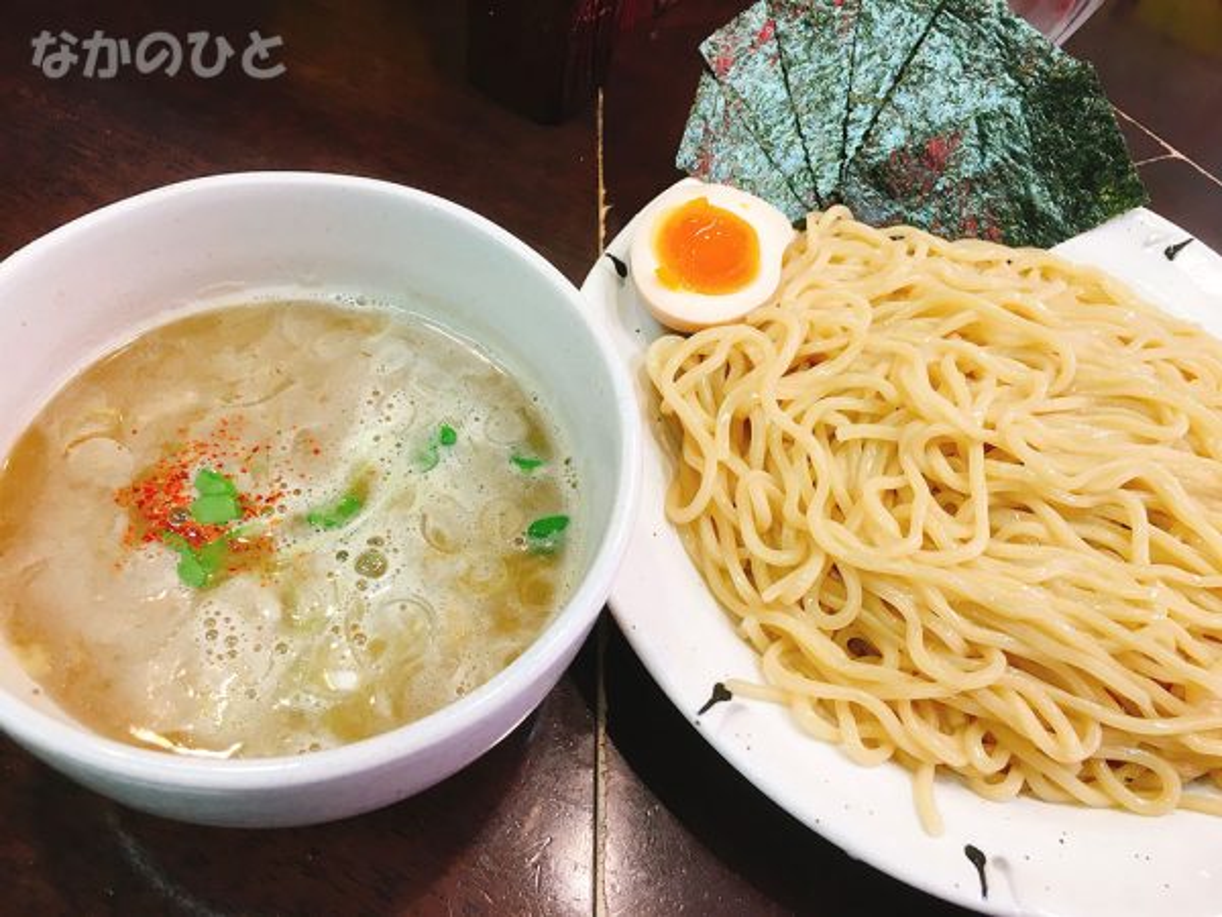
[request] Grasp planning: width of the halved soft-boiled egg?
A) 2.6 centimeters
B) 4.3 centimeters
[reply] B
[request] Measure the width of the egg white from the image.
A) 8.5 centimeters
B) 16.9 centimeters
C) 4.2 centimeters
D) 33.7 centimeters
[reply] C
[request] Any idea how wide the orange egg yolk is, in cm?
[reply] 3.1 centimeters.
